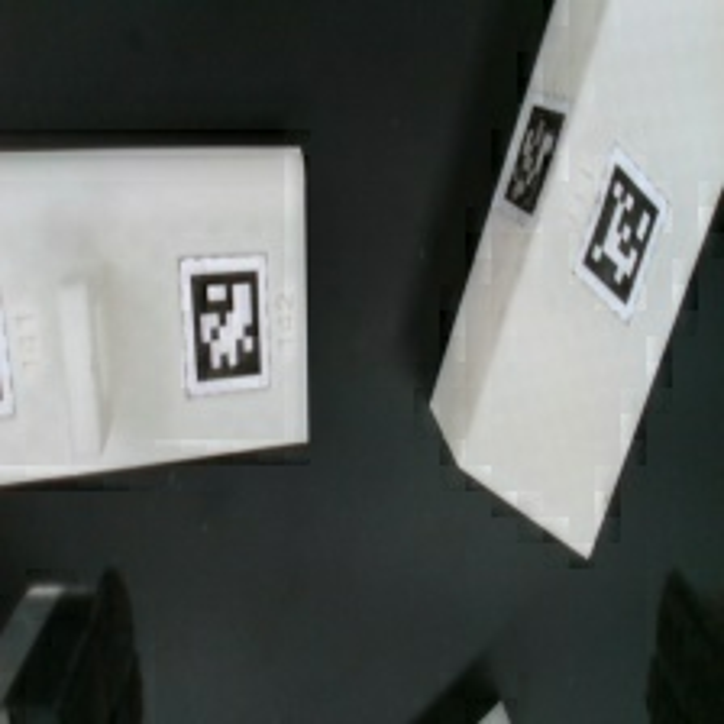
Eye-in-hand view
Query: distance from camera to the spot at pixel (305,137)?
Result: 16.9 cm
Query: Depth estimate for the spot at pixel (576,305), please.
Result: 16.4 cm
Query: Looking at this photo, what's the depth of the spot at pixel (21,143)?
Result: 15.2 cm
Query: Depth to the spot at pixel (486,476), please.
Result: 17.0 cm
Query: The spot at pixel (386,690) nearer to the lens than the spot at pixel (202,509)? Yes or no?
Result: no
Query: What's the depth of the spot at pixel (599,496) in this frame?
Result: 18.0 cm
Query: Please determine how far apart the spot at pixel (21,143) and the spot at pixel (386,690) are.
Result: 17.3 cm
